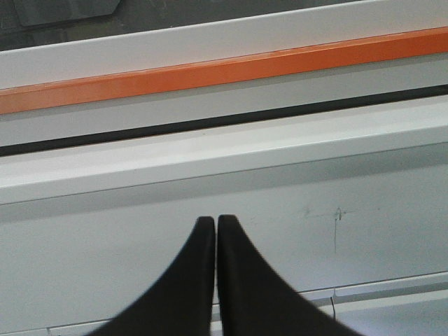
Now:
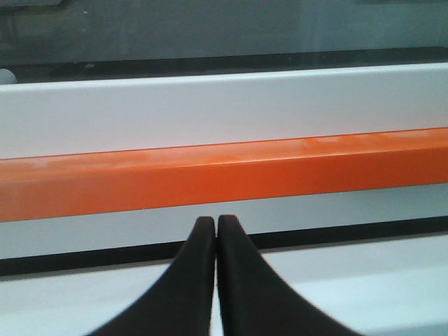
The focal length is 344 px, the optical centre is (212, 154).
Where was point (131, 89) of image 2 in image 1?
[189, 27]
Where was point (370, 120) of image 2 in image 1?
[316, 36]
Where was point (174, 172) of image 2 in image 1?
[212, 66]
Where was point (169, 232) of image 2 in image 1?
[212, 108]
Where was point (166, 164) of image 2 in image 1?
[208, 63]
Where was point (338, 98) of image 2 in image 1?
[296, 24]
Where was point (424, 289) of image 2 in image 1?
[352, 125]
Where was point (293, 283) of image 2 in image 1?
[279, 128]
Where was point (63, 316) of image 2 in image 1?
[163, 145]
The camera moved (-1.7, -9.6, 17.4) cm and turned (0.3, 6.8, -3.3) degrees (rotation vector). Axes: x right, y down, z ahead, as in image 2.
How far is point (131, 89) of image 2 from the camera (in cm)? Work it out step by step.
Same point in image 1: (189, 27)
Lens distortion: small
Without the rotation = (189, 27) rotated by (-0.3, -6.8, 3.3) degrees = (155, 25)
Shift in y = 25 - 89 = -64 px
Pixels from centre = 25 - 154 = -129 px
Depth = (focal length · move down - pixels from centre · move ahead) / shift = (344 · (-9.6) - (-129) · 17.4) / (-64) = (-3302.4 - (-2244.6)) / (-64) = -1057.8 / (-64) = 16.5 cm
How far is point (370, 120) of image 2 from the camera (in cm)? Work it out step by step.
Same point in image 1: (316, 36)
Lens distortion: small
Without the rotation = (316, 36) rotated by (-0.3, -6.8, 3.3) degrees = (279, 46)
Shift in x = 279 - 370 = -91 px
Pixels from centre = 279 - 212 = 67 px
Depth = (focal length · move right - pixels from centre · move ahead) / shift = (344 · (-1.7) - 67 · 17.4) / (-91) = (-584.8 - 1165.8) / (-91) = -1750.6 / (-91) = 19.2 cm
